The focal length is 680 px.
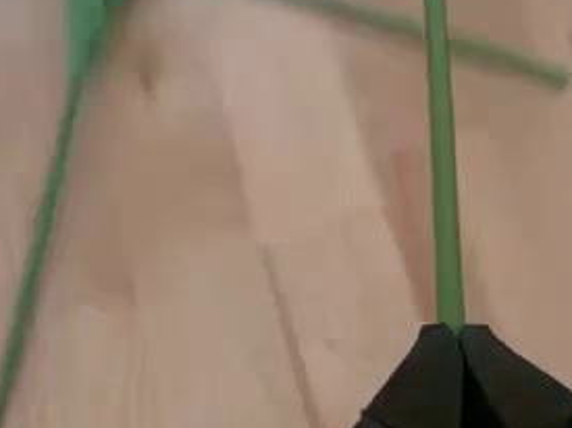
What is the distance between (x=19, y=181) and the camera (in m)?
0.261

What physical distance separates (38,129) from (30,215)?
0.108 feet

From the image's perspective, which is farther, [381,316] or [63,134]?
[63,134]

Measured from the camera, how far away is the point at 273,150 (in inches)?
9.90

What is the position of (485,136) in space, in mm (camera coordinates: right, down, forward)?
(74, -29, 242)

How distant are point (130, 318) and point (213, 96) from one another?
0.284 ft

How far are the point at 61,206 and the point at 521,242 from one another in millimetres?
164

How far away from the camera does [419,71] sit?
25.3 cm

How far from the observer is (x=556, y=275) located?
0.223 m

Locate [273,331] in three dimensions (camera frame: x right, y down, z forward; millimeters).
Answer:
(-3, 40, 231)

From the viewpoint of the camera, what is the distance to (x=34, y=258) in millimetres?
251

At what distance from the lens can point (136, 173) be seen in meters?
0.256

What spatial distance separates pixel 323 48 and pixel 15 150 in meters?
0.119

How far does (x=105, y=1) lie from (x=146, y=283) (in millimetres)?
113

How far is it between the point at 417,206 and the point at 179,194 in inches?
3.34

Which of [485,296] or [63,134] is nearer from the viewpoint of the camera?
[485,296]

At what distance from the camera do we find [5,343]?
0.243 metres

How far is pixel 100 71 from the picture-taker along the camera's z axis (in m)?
0.270

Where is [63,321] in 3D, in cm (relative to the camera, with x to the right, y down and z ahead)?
(-7.5, 3.7, 24.3)

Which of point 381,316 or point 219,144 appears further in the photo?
point 219,144

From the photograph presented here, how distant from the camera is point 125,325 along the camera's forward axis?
9.42 inches
